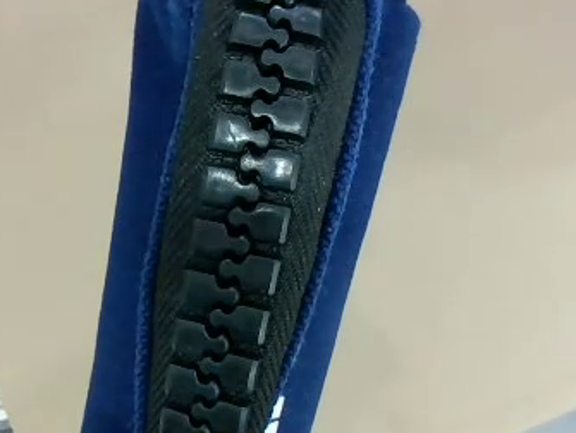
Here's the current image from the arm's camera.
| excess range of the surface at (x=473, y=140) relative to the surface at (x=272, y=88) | 40 cm |
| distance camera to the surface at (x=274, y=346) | 9 cm |
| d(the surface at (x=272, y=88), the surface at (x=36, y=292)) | 42 cm |
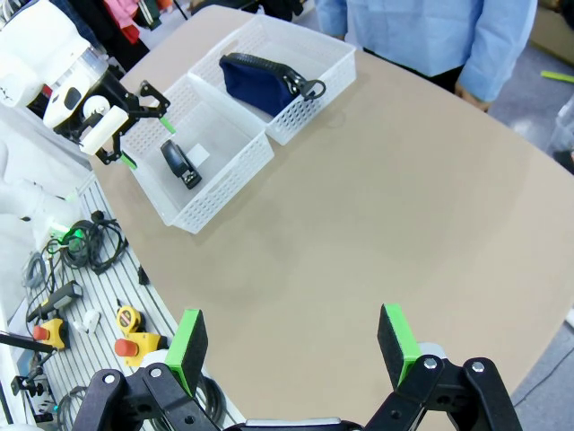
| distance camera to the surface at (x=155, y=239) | 57 cm |
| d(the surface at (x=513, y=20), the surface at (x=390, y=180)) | 37 cm |
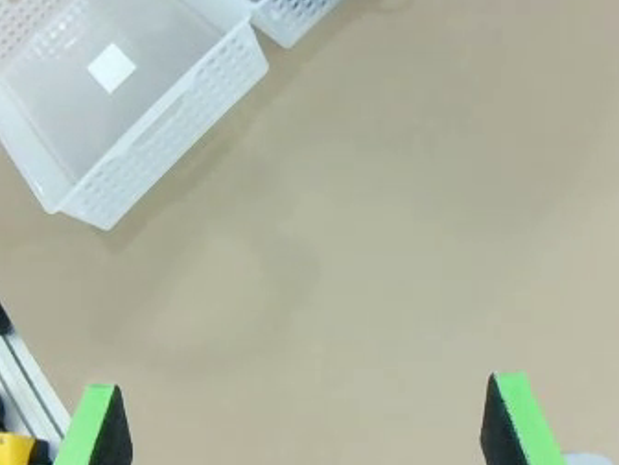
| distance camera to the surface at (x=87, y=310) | 52 cm |
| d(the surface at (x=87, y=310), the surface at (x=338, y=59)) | 29 cm |
